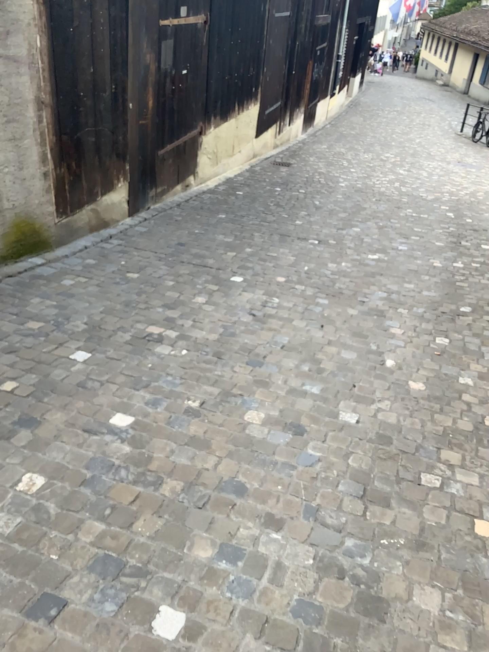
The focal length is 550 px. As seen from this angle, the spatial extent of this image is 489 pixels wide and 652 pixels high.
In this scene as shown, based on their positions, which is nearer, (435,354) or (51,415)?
(51,415)

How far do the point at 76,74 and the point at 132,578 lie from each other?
3.83 meters

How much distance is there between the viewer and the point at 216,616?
159cm

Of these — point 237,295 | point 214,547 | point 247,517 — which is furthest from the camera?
point 237,295

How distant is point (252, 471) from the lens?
2205 mm

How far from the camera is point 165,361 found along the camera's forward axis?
2.99 m

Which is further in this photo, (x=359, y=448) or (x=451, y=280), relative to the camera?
(x=451, y=280)

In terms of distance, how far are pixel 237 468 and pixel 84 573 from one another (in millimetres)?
731

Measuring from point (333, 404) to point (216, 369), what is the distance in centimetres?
66

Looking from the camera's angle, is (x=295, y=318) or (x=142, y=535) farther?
(x=295, y=318)

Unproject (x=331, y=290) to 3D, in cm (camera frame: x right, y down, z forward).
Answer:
(69, -23, 432)

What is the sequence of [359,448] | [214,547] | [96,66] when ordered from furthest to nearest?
[96,66]
[359,448]
[214,547]

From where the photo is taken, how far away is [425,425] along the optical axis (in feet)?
8.63

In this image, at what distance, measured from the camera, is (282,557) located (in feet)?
5.92

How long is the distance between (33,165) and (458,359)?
3217mm

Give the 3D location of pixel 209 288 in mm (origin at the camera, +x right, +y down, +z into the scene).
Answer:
(-261, -235, 4121)

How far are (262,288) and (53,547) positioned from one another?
2777 mm

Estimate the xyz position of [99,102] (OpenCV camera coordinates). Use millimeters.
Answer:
(-1217, -1832, 4613)

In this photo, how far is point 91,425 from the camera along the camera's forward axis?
93.7 inches

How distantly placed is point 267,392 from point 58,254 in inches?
100

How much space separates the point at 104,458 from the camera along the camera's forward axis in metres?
2.18

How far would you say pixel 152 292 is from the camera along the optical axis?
154 inches

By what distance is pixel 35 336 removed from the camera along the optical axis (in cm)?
312
